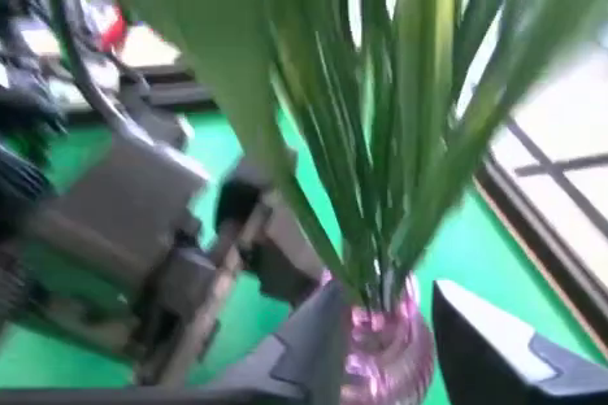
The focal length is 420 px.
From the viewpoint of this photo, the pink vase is 0.117 metres away.
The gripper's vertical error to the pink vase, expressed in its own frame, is 0.023 metres down.
